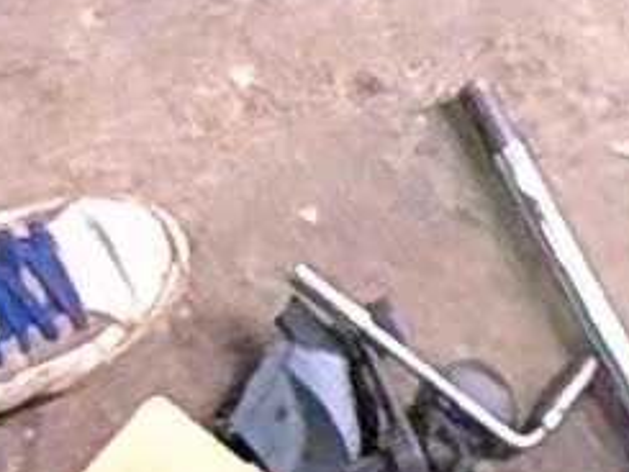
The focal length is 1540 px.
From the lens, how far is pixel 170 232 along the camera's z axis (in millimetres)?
844

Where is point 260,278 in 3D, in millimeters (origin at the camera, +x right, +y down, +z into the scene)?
(-31, 24, 872)

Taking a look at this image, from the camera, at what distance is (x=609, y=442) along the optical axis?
2.775 feet

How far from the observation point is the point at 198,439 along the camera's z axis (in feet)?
2.474

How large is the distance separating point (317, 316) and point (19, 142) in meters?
0.206

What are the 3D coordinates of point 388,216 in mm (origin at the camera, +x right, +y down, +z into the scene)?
(42, -11, 889)

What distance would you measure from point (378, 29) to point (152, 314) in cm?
23.1

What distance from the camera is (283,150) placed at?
0.901 m

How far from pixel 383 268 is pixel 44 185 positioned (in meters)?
0.200

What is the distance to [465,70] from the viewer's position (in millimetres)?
918

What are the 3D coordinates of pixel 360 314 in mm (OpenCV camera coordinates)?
(25, 42, 843)

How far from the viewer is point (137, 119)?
2.960ft

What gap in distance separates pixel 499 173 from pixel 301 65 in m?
0.133

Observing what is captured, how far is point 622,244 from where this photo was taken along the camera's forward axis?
88.3 centimetres

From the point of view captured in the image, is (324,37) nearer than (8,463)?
No

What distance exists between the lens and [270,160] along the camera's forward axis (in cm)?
89.8

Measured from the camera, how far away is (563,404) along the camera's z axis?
85.2cm

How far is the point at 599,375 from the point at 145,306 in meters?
0.250

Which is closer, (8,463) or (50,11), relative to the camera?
(8,463)

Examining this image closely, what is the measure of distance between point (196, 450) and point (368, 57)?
28.3 centimetres
